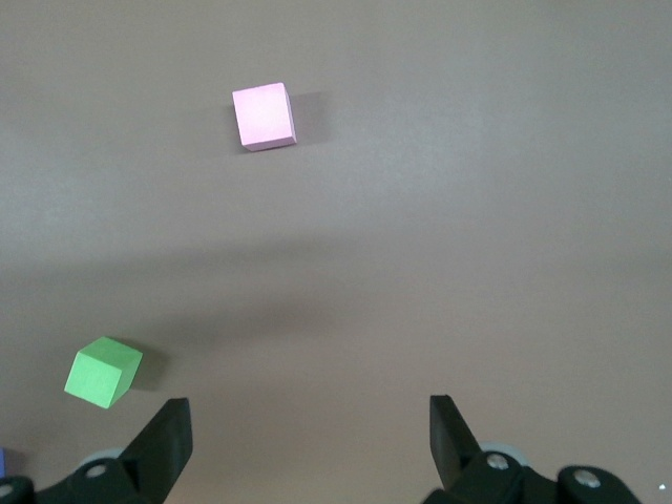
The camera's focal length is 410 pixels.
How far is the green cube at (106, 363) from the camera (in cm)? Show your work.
True span ≈ 8.2 cm
Edge pixels: (89, 402), (116, 341)
Span in the image = √((116 − 89)² + (402 − 341)²) = 67 px
Depth = focal length × true span ÷ span in the image = 410 × 8.2 ÷ 67 = 50.2 cm
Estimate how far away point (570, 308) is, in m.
0.556
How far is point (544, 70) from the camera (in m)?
0.507
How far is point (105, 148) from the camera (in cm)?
52.5
